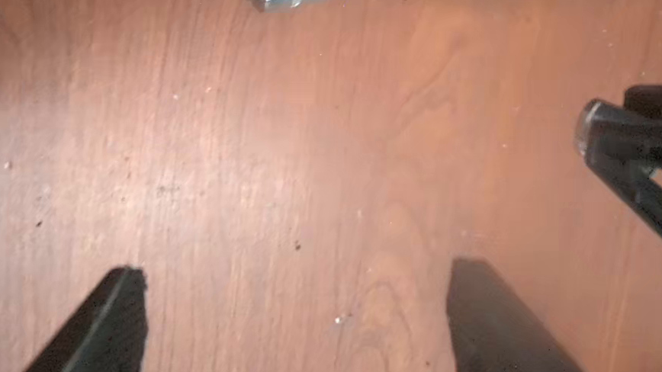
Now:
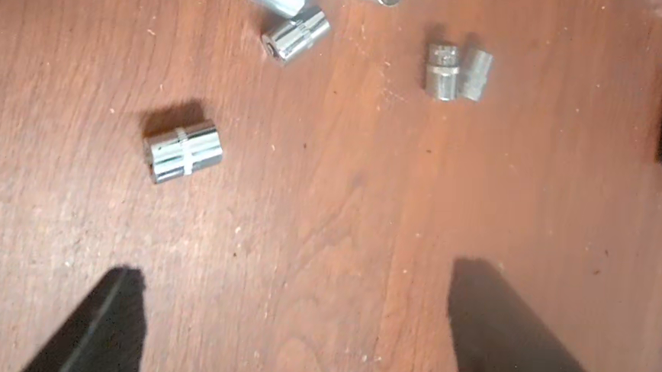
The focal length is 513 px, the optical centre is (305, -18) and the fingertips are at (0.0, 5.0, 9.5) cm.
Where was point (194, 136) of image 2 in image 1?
out of view
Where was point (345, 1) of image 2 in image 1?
out of view
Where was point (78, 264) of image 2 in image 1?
[186, 100]
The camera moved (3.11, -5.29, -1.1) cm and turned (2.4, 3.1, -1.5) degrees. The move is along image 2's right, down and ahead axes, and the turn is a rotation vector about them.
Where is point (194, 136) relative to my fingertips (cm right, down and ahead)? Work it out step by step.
In image 1: out of view, so can't triangulate
Estimated depth ≈ 19.5 cm
Right of the camera ≈ -4.2 cm
Down from the camera ≈ 5.5 cm
From the fingertips = (right, down, depth) − fingertips = (-4.2, 5.5, 19.5) − (0.0, 5.0, 9.5) = (-4.2, 0.5, 10.0) cm
Would the fingertips close on that exact spot? no
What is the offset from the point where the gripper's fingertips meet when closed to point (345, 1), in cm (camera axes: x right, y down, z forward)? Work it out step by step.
In image 1: out of view, so can't triangulate
Estimated depth ≈ 23.7 cm
Right of the camera = (x − centre x) × depth / focal length = (345 − 305) × 23.7 / 513 = 1.8 cm
Down from the camera = (y − centre y) × depth / focal length = (1 − (-18)) × 23.7 / 513 = 0.9 cm
From the fingertips = (right, down, depth) − fingertips = (1.8, 0.9, 23.7) − (0.0, 5.0, 9.5) = (1.8, -4.1, 14.2) cm
Would the fingertips close on that exact spot? no
